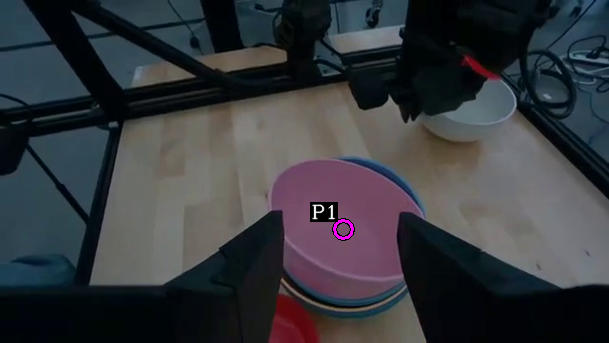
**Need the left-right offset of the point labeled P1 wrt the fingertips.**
right: 2.6 cm

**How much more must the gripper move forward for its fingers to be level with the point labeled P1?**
roughly 18.8 cm

